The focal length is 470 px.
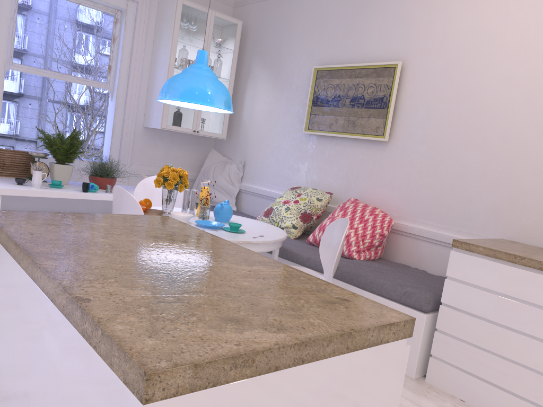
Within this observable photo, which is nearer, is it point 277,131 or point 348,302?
point 348,302

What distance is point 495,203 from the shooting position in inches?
124

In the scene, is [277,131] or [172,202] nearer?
[172,202]

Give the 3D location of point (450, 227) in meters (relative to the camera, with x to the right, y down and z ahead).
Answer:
(1.29, 0.17, 3.38)

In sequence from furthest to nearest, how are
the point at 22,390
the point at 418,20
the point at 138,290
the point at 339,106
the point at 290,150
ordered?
the point at 290,150 → the point at 339,106 → the point at 418,20 → the point at 22,390 → the point at 138,290

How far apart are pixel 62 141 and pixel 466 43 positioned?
10.8 ft

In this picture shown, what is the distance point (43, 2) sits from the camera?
4.37 metres

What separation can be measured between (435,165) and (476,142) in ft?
1.11

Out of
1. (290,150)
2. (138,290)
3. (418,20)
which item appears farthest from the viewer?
(290,150)

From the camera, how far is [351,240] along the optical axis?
344 cm

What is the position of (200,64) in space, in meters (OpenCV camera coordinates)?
(-0.51, -0.99, 3.35)

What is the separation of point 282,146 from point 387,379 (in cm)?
387

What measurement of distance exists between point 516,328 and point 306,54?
3158 mm

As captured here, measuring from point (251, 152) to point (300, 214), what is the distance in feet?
4.57

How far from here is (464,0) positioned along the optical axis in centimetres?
338

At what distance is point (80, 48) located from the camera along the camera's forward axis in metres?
4.65

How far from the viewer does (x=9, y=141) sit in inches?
285

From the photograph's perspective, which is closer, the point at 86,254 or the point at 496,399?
the point at 86,254

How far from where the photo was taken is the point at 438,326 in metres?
2.67

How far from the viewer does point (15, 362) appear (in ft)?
3.68

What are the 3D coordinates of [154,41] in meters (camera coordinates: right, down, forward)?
(-1.24, -1.71, 4.96)

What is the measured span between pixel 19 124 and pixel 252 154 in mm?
4326

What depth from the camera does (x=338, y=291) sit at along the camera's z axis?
1175 mm
